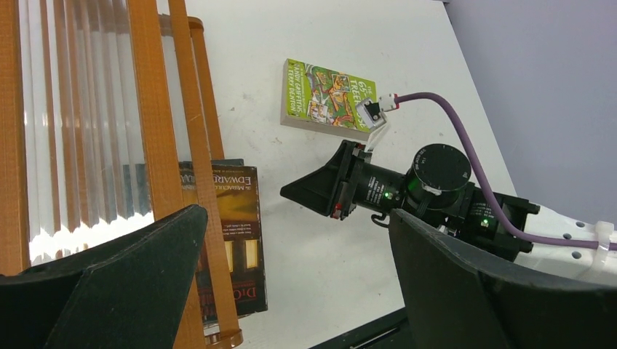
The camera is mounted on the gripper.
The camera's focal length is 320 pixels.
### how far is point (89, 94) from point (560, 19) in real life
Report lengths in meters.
Roughly 0.888 m.

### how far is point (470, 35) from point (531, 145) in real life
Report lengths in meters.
Roughly 0.347 m.

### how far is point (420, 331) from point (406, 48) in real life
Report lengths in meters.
Roughly 0.783 m.

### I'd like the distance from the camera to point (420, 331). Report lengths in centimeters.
Somewhere near 10.7 cm.

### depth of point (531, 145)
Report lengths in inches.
Estimated at 30.6 in.

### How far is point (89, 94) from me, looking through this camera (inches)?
About 8.4 in from the camera.

